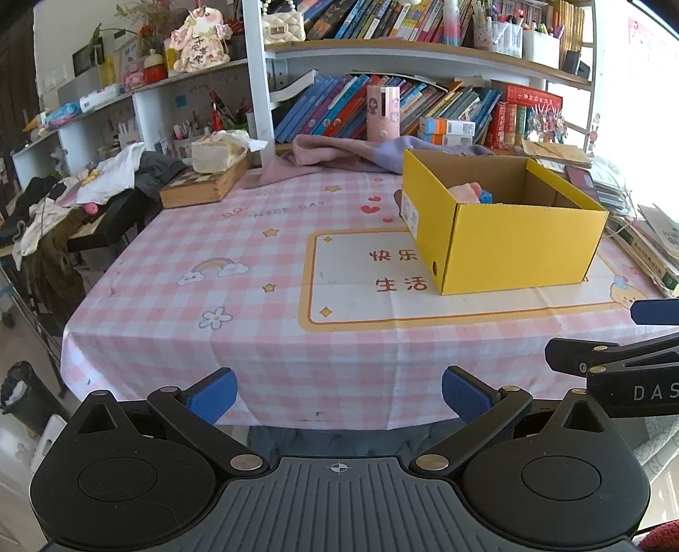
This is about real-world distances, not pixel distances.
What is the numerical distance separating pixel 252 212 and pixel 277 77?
611 millimetres

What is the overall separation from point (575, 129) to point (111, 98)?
1.489m

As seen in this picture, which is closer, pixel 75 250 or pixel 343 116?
pixel 75 250

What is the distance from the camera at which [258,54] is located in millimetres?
584

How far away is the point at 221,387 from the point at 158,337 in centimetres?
27.0

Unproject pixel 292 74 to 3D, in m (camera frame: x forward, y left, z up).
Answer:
(0.842, 0.159, 0.708)

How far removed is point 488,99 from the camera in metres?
0.709

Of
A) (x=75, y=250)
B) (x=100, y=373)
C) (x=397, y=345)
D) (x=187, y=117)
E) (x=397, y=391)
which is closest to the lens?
(x=397, y=345)

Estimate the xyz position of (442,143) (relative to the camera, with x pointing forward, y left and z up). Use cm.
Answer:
(75.0, -26.9, 39.9)

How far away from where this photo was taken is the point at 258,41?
560 millimetres

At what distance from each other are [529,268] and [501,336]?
10.4 centimetres

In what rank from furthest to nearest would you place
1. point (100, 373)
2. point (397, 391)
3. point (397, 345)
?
point (100, 373) → point (397, 391) → point (397, 345)

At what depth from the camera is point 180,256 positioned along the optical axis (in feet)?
1.500

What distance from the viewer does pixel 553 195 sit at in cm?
40.9

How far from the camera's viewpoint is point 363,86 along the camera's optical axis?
711mm

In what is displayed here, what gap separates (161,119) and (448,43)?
0.916 m

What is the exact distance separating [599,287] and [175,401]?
52.2 centimetres

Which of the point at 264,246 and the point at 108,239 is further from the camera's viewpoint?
the point at 108,239

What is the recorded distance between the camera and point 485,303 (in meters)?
0.350

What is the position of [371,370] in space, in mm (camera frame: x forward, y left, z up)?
(332, -32, -82)

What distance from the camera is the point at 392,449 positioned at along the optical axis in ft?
2.826

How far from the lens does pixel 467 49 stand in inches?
22.51

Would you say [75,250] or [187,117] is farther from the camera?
[187,117]
